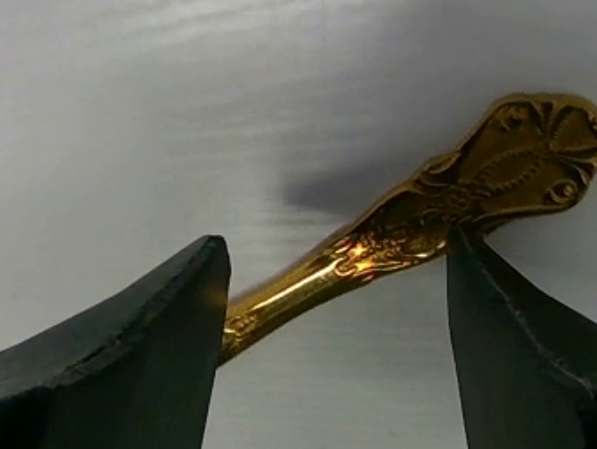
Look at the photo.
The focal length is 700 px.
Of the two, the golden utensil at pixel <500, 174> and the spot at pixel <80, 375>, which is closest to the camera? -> The spot at pixel <80, 375>
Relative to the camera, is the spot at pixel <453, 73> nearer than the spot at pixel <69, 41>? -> Yes
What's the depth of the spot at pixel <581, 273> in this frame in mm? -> Roughly 148 mm
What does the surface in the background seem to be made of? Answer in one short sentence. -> It looks like smooth, greyish metal or a similar slightly shiny material.
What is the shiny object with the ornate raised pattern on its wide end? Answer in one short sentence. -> It looks like the decorated handle of a piece of cutlery.
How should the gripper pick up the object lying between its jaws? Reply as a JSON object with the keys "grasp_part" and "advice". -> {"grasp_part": "the narrow part of the handle", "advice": "Line the jaws up across the handle, close them gently so the smooth surface doesn't slip or get scratched, then lift slowly."}
